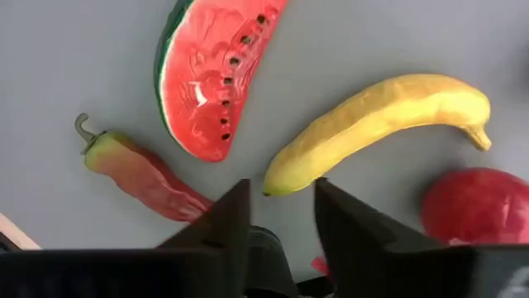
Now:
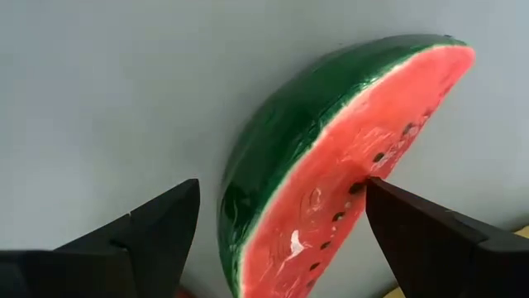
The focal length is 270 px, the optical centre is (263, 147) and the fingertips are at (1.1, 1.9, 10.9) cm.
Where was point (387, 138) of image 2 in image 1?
[246, 22]
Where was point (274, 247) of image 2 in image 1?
[182, 92]
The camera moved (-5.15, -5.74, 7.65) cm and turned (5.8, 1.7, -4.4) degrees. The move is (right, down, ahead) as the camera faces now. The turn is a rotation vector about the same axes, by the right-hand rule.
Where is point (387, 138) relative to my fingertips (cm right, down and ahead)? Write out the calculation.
In image 1: (246, 22)
Lens distortion: small
Corrected for the turn = (246, 22) rotated by (-5.8, -1.7, 4.4) degrees = (247, 52)
Parallax in x = 247 - 387 = -140 px
Pixels from centre = 247 - 263 = -16 px
Depth = (focal length × move right - pixels from centre × move ahead) / parallax = (270 × (-5.15) - (-16) × 7.65) / (-140) = (-1390.5 - (-122.4)) / (-140) = -1268.1 / (-140) = 9.1 cm
Right of the camera = (x - centre x) × depth / focal length = (387 - 263) × 9.1 / 270 = 4.2 cm
Down from the camera = (y - centre y) × depth / focal length = (138 - 147) × 9.1 / 270 = -0.3 cm
From the fingertips = (right, down, depth) - fingertips = (4.2, -0.3, 9.1) - (1.1, 1.9, 10.9) = (3.1, -2.2, -1.8) cm
Between the fingers? no
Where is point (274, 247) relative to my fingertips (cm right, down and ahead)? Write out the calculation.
In image 1: (182, 92)
Lens distortion: small
Corrected for the turn = (182, 92) rotated by (-5.8, -1.7, 4.4) degrees = (178, 113)
Parallax in y = 113 - 247 = -134 px
Pixels from centre = 113 - 147 = -34 px
Depth = (focal length × move down - pixels from centre × move ahead) / parallax = (270 × (-5.74) - (-34) × 7.65) / (-134) = (-1549.8 - (-260.1)) / (-134) = -1289.7 / (-134) = 9.6 cm
Right of the camera = (x - centre x) × depth / focal length = (274 - 263) × 9.6 / 270 = 0.4 cm
Down from the camera = (y - centre y) × depth / focal length = (247 - 147) × 9.6 / 270 = 3.6 cm
From the fingertips = (right, down, depth) - fingertips = (0.4, 3.6, 9.6) - (1.1, 1.9, 10.9) = (-0.7, 1.7, -1.3) cm
Between the fingers? maybe
